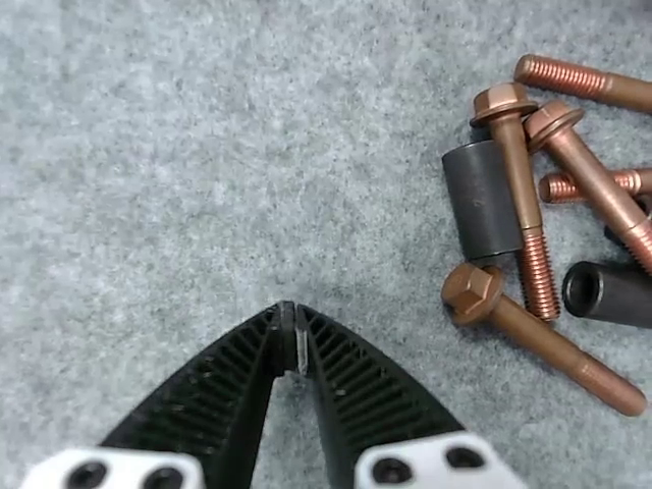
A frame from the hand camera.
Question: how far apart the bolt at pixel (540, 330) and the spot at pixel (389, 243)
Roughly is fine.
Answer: Best guess: 5 cm.

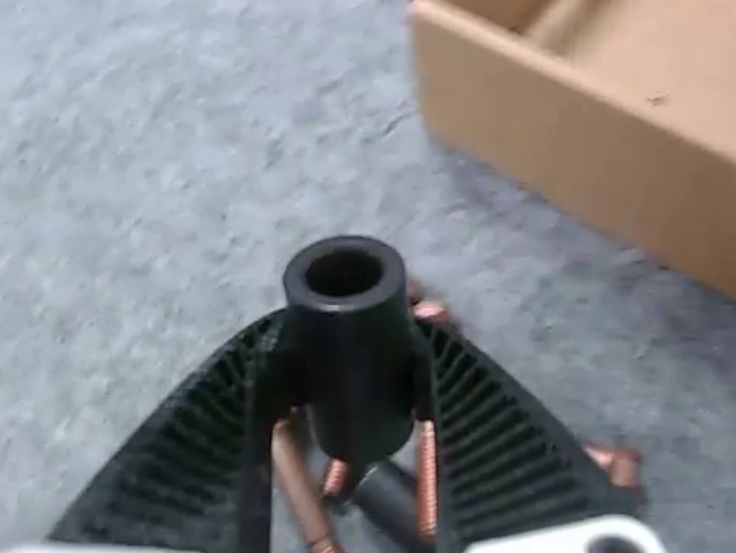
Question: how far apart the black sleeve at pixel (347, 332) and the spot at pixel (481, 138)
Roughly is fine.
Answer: Best guess: 15 cm.

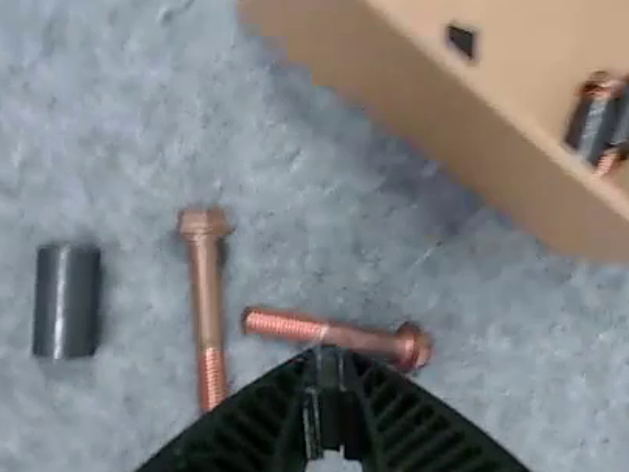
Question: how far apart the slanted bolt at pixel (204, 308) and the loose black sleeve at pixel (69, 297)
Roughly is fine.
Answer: Best guess: 4 cm.

